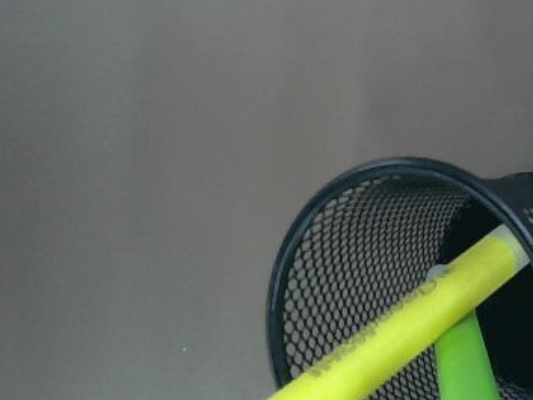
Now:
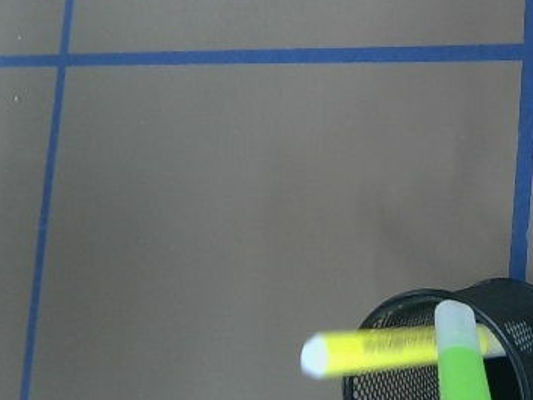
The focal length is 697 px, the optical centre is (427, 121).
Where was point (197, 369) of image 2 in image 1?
[133, 297]
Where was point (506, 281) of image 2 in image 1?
out of view
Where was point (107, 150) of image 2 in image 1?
[39, 25]
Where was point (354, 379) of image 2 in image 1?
[292, 304]
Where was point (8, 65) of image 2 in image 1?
out of view
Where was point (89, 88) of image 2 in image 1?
out of view
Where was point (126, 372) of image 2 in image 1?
[54, 299]
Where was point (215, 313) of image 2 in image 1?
[155, 226]
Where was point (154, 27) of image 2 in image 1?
out of view
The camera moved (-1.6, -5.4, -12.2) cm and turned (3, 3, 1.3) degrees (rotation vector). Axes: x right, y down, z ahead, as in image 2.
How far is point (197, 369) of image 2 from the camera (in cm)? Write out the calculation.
Match in image 1: (133, 297)
Lens distortion: small
Corrected for the turn = (133, 297) rotated by (-3, -3, -1.3) degrees = (89, 349)
Shift in x = 89 - 197 = -108 px
Pixels from centre = 89 - 427 = -338 px
Depth = (focal length * move right - pixels from centre * move ahead) / shift = (697 * (-1.6) - (-338) * (-12.2)) / (-108) = (-1115.2 - 4123.6) / (-108) = -5238.8 / (-108) = 48.5 cm
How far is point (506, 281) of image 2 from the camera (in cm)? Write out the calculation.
Match in image 1: out of view, so can't triangulate
Estimated depth: about 38.3 cm
